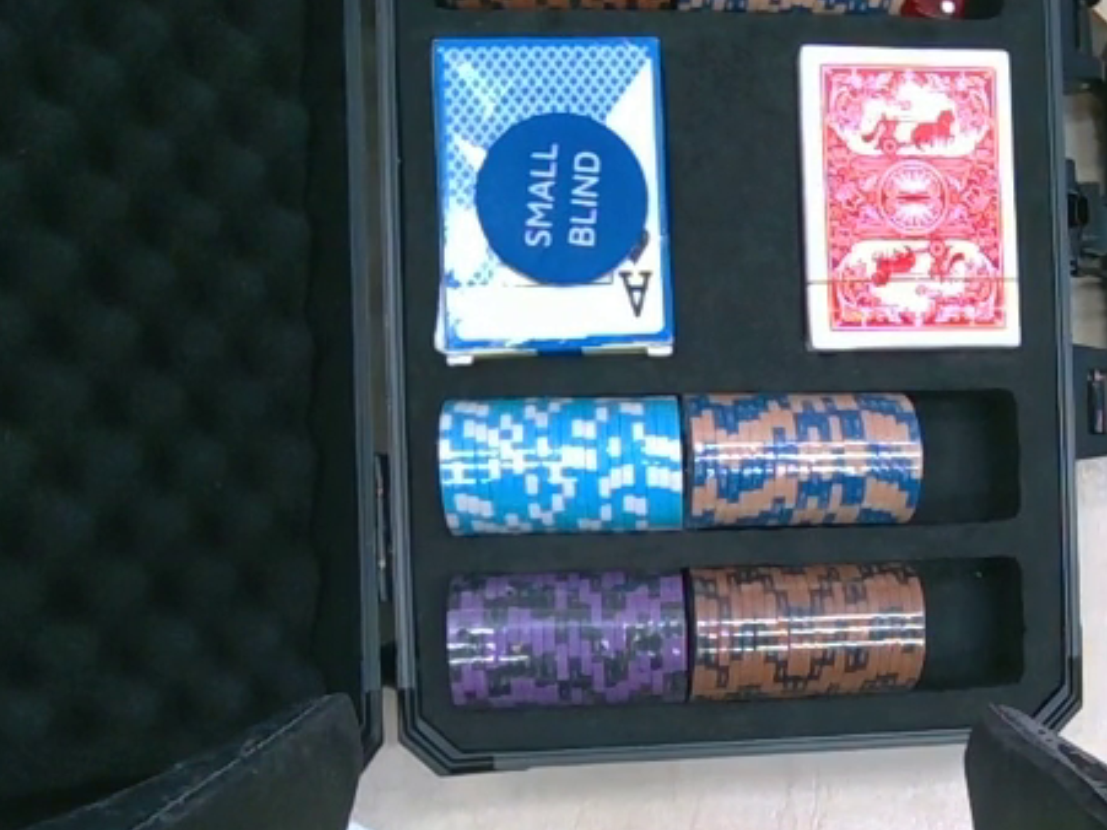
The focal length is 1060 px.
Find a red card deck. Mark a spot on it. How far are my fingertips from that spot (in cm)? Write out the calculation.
Where the fingertips would meet: at (660, 723), depth ≈ 14.8 cm
Red card deck: at (909, 195), depth ≈ 31.7 cm
Ahead = object depth - fingertip depth = 31.7 - 14.8 = 16.9 cm
Right of the fingertips ≈ 6.6 cm
Down from the fingertips ≈ -13.0 cm
Total distance = √(ahead² + right² + down²) = √(16.9² + 6.6² + (-13.0)²) = 22.3 cm
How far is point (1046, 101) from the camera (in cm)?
33.1
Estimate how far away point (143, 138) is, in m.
0.275
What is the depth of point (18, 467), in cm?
25.1
